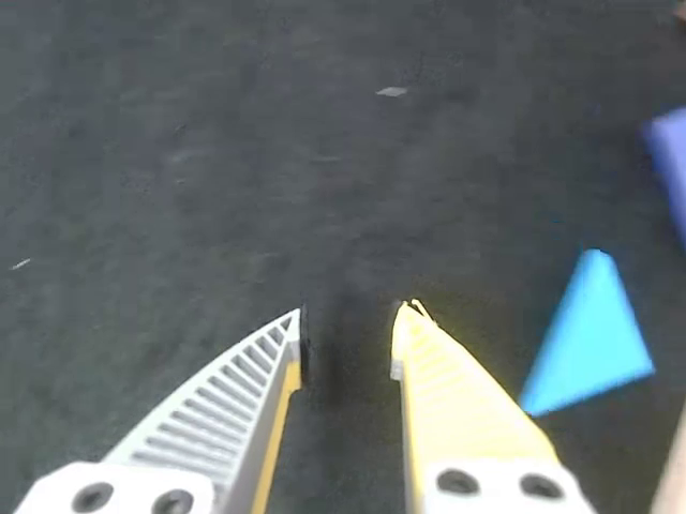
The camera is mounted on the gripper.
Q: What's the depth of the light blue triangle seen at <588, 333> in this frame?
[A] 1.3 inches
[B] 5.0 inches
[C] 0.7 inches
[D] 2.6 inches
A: B
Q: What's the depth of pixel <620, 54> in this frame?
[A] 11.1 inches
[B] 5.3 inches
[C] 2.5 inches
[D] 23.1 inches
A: B
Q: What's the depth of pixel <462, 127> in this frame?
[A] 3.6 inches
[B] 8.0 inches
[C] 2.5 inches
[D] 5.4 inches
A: D
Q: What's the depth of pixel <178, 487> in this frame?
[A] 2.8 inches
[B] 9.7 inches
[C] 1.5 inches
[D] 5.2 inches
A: A
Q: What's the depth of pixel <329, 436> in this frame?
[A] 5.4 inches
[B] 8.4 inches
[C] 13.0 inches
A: A
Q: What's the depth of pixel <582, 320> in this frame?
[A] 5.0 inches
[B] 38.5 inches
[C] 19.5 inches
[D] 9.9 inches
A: A
